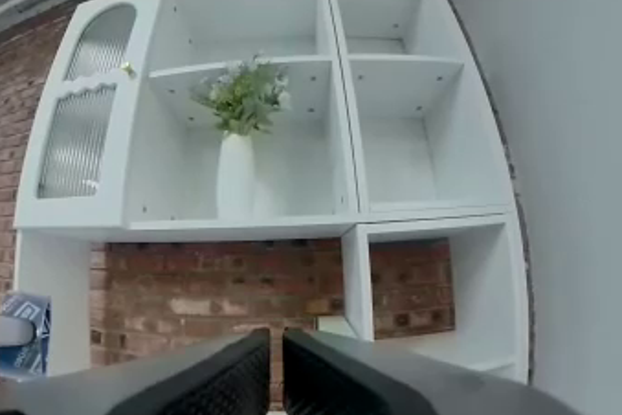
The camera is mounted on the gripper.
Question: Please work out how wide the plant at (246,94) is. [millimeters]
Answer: 160 millimeters.

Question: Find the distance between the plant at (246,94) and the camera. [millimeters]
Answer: 509 millimeters.

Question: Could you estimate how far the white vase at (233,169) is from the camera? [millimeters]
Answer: 533 millimeters.

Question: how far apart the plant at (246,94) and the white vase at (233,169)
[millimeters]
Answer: 147 millimeters.

